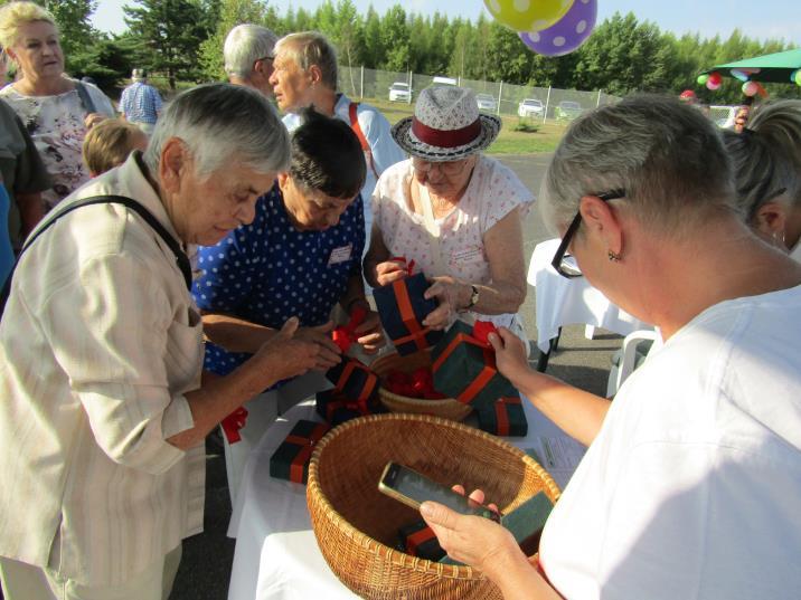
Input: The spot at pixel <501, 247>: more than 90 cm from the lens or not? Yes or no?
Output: yes
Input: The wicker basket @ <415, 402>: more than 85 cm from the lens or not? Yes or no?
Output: yes
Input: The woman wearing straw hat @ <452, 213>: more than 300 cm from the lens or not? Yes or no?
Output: no
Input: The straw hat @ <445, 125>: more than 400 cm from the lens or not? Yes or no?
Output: no
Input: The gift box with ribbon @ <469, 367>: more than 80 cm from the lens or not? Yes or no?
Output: yes
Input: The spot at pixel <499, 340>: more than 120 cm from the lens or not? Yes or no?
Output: yes
